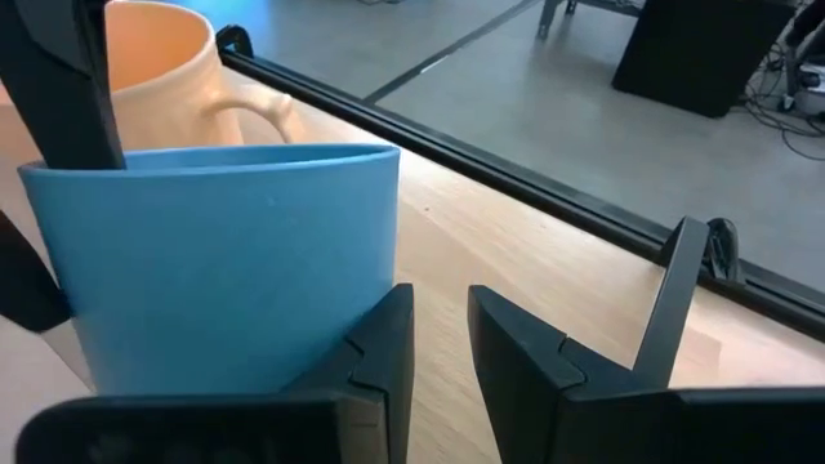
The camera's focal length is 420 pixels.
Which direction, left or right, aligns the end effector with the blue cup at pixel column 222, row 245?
left
